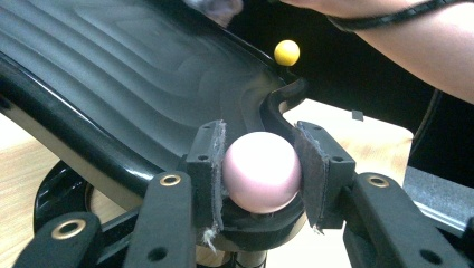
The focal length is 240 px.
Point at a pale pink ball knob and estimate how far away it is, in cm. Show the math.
Location: (261, 164)
Edge pixels: (223, 172), (300, 172)
Size in pixels = 300 - 223 = 77 px
True size ≈ 2.8 cm
Distance = focal length * true size / size in pixels = 240 * 2.8 / 77 = 8.7 cm
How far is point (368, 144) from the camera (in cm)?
39.2
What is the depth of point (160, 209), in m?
0.059
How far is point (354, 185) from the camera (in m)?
0.069
